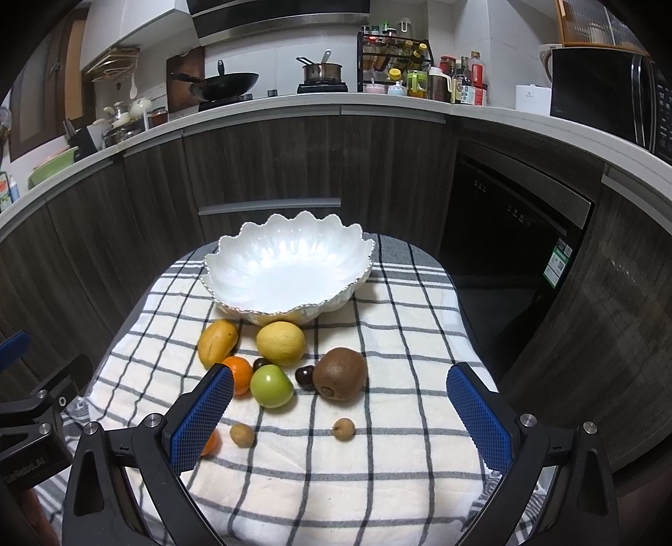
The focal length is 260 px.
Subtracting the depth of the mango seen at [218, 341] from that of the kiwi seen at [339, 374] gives -2.0 in.
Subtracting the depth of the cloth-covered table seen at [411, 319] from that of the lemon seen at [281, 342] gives -3.4 in.
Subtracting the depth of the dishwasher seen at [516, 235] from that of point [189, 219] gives 18.1 in.
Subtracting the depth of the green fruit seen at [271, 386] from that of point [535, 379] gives 5.5 in.
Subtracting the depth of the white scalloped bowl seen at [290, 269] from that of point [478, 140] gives 4.2 in.
